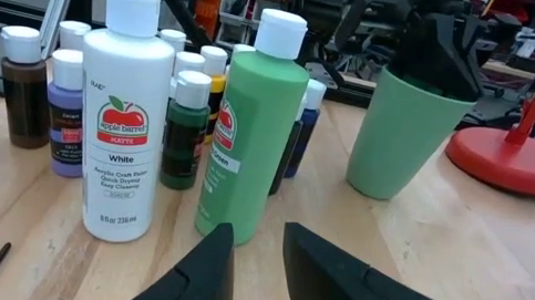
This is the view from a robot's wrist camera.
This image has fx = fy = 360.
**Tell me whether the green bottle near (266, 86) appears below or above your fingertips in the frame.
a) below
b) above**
b

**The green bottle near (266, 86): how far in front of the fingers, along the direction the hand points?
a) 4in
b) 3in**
a

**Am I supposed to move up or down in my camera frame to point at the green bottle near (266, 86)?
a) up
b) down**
a

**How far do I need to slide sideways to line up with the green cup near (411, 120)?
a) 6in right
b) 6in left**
a

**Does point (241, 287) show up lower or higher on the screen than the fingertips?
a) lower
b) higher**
a

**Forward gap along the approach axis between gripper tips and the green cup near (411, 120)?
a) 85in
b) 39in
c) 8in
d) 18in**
c

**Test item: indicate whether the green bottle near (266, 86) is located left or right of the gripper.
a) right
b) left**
a

